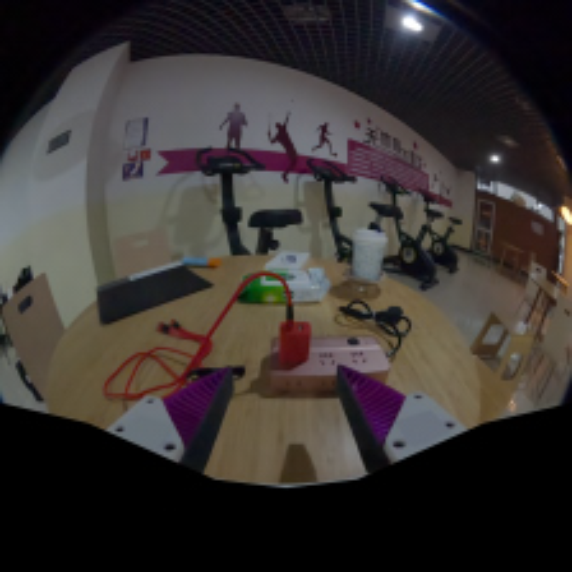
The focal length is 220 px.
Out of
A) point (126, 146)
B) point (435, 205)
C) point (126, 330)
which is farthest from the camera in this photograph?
point (435, 205)

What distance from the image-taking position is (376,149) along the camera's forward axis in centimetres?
259.8

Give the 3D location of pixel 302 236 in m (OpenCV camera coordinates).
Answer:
(0.185, -0.553, 2.481)

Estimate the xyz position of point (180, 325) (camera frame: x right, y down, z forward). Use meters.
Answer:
(-0.199, 0.076, 0.381)

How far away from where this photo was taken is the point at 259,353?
33.3 centimetres

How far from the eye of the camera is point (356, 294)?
21.23 inches

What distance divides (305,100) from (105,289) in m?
2.58

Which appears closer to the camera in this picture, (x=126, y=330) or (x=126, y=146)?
(x=126, y=330)

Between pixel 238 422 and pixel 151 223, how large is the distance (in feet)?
6.36

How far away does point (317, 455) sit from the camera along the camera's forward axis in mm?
174

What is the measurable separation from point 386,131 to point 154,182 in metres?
3.28

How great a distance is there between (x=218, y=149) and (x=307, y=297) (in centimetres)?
184.9

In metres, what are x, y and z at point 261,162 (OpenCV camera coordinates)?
(-0.238, -1.195, 1.931)

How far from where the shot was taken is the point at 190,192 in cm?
171.8

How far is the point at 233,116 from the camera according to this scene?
5.236ft

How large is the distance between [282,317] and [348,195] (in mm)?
2615

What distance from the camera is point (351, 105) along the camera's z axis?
2127 mm

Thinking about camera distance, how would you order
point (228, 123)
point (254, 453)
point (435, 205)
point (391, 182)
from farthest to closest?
point (435, 205) → point (391, 182) → point (228, 123) → point (254, 453)

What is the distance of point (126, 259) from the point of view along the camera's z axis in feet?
3.61

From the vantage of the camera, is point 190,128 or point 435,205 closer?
point 190,128

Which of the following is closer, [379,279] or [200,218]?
[379,279]

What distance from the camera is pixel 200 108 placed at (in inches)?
55.46

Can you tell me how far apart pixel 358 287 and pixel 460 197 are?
715.5cm
